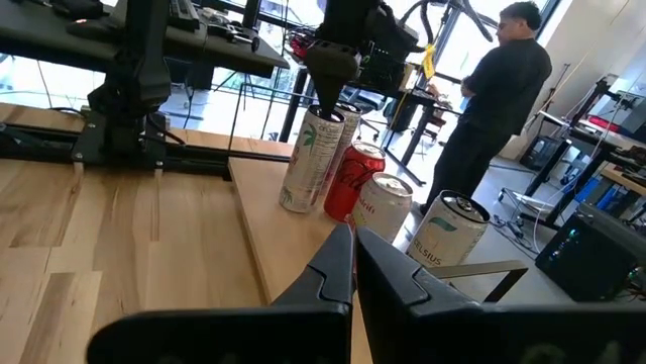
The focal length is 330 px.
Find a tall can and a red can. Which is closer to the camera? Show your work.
Tall can: at (382, 206), depth ≈ 38.2 cm
Red can: at (364, 157), depth ≈ 46.5 cm
Depths: 38.2 < 46.5
Answer: tall can
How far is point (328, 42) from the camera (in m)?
0.342
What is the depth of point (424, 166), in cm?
362.7
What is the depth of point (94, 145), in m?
0.512
